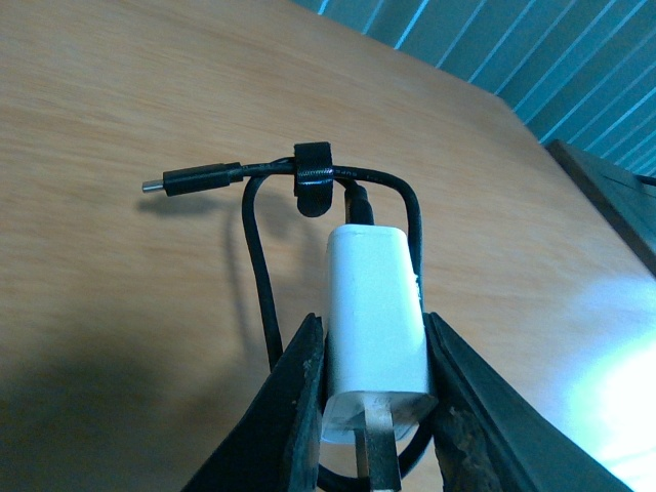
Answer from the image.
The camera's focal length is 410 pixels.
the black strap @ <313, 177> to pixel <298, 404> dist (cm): 8.2
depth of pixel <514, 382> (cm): 19.1
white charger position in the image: <374, 297>
